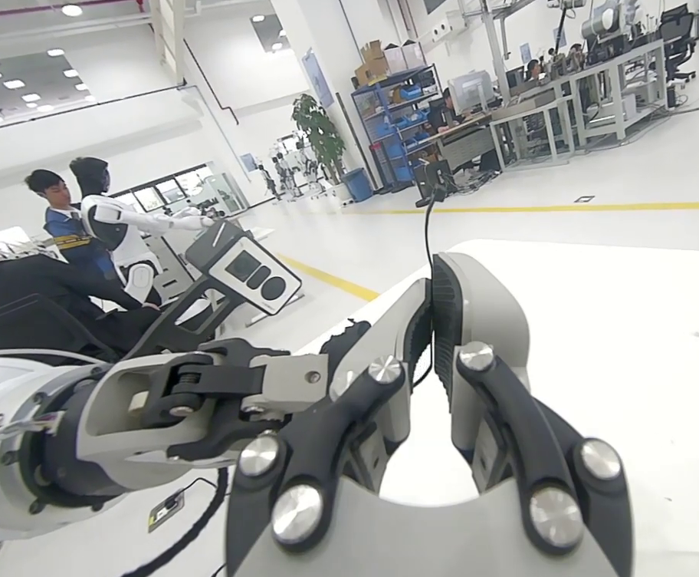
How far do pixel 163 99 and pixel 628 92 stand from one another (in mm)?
7449

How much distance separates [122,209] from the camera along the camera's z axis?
2520mm

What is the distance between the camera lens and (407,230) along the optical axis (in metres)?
3.386

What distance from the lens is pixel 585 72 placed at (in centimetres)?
288.7

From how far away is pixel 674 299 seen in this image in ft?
1.073

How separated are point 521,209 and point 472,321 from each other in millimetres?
3057

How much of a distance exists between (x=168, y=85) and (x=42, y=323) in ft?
22.280

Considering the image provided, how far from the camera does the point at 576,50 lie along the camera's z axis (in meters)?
3.298

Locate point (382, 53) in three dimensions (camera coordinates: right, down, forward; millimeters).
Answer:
(443, -2943, 4145)

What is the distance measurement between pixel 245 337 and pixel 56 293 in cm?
105.7

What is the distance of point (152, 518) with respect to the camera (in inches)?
61.32

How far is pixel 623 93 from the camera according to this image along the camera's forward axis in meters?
3.048

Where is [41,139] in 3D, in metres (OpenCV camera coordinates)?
(-4.629, -2.377, 6.601)

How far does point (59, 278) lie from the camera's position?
203.1 cm

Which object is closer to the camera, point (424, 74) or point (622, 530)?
point (622, 530)

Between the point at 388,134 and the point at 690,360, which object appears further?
the point at 388,134

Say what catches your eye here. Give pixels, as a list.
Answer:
- clear plastic tray (687, 576)
- thin black zip tie (427, 235)

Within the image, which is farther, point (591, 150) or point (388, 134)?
point (388, 134)
